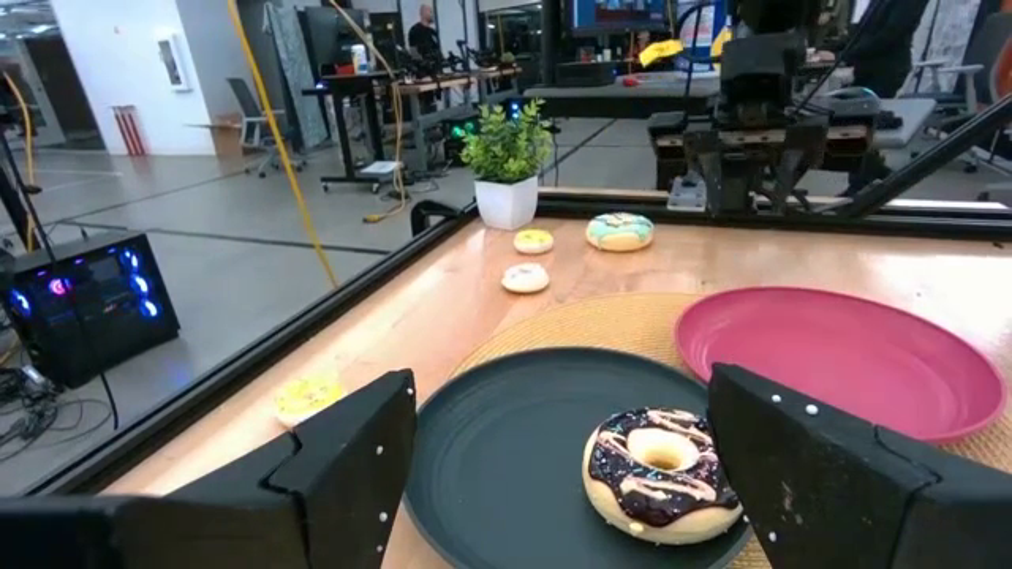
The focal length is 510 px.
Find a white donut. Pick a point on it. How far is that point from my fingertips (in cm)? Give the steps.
Where the fingertips would meet: at (557, 379), depth ~ 11.0 cm
White donut: at (525, 277), depth ~ 54.1 cm
Ahead = object depth - fingertip depth = 54.1 - 11.0 = 43.1 cm
Right of the fingertips ~ 0.6 cm
Down from the fingertips ~ -3.2 cm
Straight-line distance = sqrt(ahead**2 + right**2 + down**2) = sqrt(43.1**2 + 0.6**2 + (-3.2)**2) = 43.2 cm
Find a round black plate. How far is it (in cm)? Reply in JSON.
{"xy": [500, 508], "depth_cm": 26.9}
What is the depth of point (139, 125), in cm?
530.5
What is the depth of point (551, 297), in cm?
52.3
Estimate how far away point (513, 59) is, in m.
4.95
